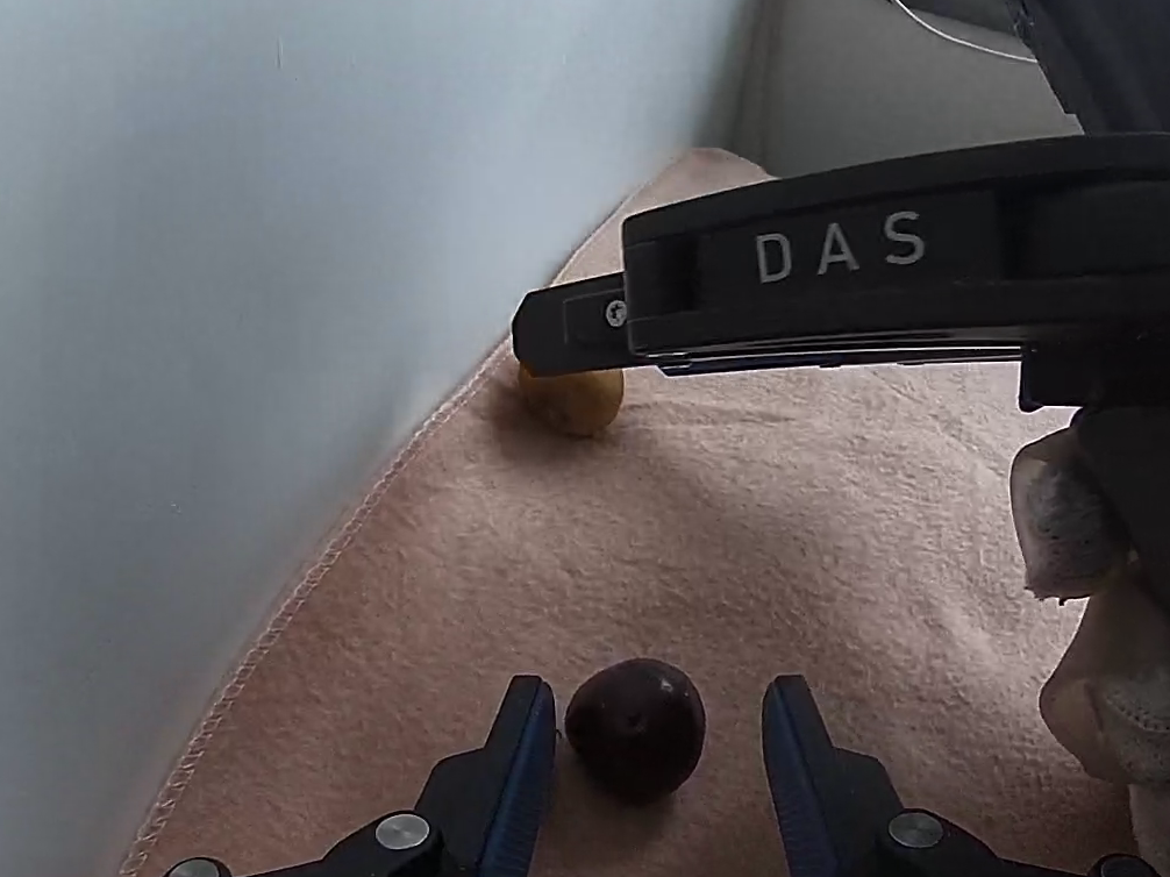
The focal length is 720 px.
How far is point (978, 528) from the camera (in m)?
0.189
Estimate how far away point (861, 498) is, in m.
0.190
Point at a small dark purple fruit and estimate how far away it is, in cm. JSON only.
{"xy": [637, 717], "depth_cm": 11.7}
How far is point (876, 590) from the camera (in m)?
0.168
